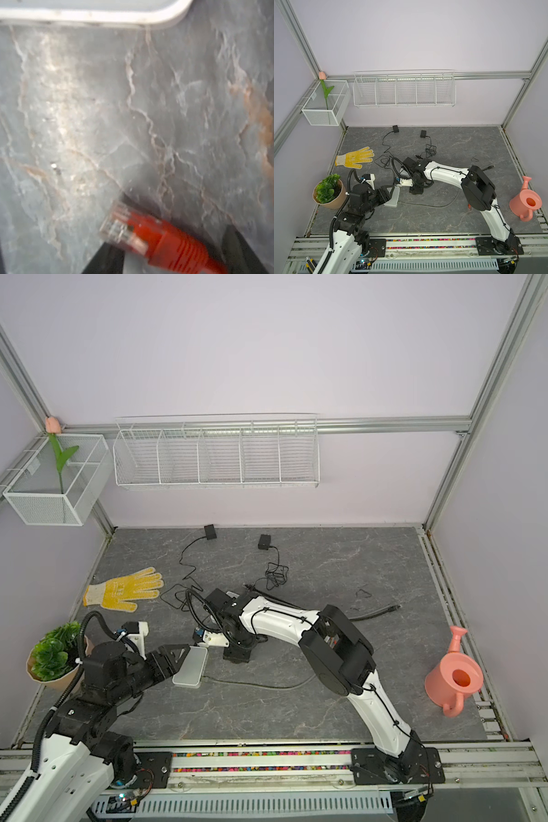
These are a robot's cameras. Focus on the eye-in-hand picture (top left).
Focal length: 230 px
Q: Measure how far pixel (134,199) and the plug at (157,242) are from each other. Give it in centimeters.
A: 1.7 centimeters
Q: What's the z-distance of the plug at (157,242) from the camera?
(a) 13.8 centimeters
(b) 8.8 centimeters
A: b
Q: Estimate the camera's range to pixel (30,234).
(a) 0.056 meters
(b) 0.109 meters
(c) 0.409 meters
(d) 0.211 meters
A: b
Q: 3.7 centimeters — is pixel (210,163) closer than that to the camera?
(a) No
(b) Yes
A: a
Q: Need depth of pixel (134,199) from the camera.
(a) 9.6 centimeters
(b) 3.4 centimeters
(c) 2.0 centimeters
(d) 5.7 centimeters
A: a
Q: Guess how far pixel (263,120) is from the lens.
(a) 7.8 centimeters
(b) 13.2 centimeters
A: a
